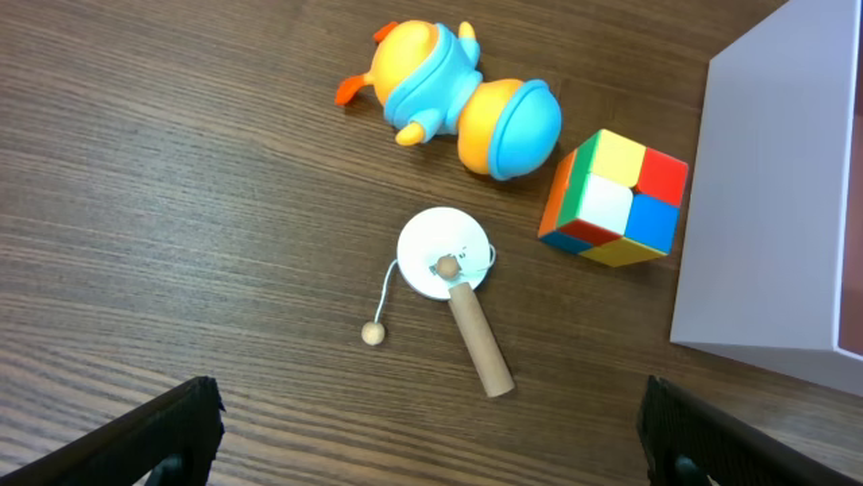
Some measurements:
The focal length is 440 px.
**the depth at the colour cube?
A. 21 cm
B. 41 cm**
A

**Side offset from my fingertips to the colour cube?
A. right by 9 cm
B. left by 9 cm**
A

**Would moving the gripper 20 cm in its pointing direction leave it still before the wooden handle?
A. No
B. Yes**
A

